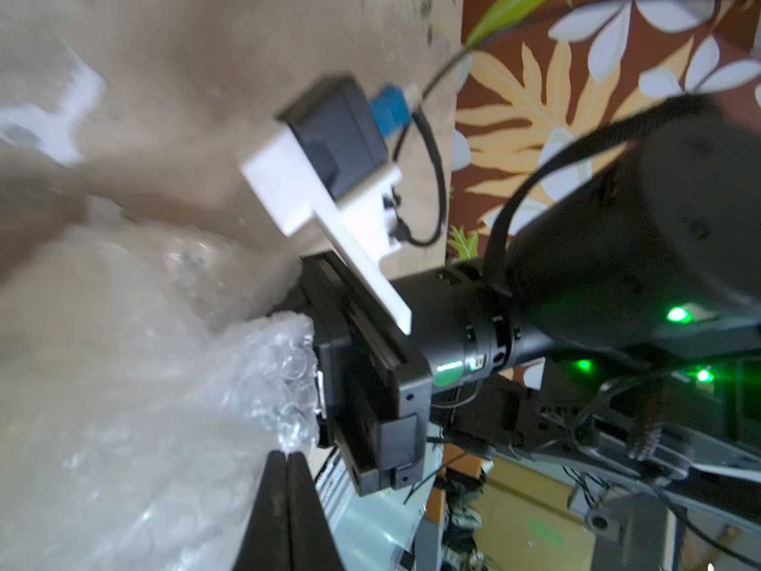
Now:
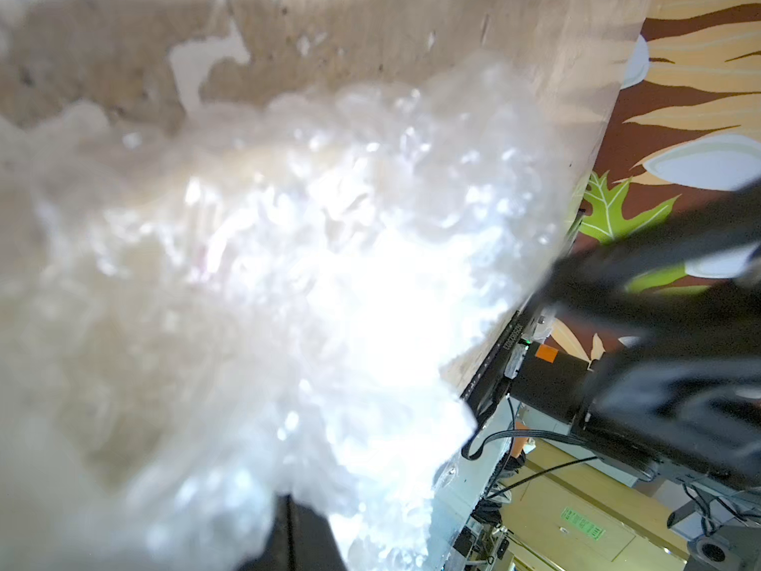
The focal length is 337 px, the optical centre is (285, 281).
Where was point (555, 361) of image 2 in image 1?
hidden
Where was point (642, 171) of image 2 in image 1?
[484, 225]
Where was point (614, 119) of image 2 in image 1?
[457, 189]
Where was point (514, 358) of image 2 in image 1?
hidden
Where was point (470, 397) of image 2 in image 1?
hidden
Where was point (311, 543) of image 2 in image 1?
on the gripper
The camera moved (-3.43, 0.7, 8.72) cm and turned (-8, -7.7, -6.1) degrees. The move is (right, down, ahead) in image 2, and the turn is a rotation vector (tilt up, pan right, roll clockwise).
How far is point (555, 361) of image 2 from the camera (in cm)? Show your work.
In image 1: hidden, so can't triangulate
Depth by eye ≈ 33.6 cm
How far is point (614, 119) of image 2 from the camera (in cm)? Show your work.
In image 1: (457, 189)
Lens distortion: small, but non-square pixels can throw off triangulation
Depth by eye ≈ 45.6 cm
